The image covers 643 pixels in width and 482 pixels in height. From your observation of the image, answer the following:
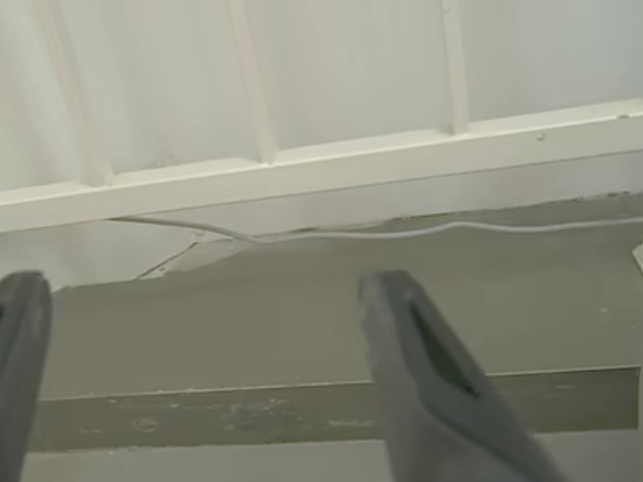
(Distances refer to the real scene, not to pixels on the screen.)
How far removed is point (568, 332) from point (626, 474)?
0.447ft

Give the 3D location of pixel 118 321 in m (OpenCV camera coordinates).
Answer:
(-0.242, 0.098, 0.932)

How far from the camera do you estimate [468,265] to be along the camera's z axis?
3.029 feet

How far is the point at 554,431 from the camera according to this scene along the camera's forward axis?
772 millimetres

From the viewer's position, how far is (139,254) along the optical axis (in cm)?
109.5

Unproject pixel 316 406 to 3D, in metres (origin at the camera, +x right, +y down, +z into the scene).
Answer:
(-0.003, 0.162, 0.785)

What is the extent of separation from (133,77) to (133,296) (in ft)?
0.952

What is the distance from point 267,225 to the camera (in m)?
1.081

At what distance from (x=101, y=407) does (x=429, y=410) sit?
2.559ft

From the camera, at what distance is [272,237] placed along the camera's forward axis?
3.491 ft

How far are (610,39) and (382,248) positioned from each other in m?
0.359

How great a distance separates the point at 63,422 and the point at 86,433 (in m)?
0.029

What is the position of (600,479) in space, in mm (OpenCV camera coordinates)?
(238, 204, 719)

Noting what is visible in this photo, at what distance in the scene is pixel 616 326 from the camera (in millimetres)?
792

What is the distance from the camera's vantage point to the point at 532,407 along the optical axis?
0.765 metres

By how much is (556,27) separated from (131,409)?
66.2cm

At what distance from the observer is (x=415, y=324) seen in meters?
0.100

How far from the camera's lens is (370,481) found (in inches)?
29.51
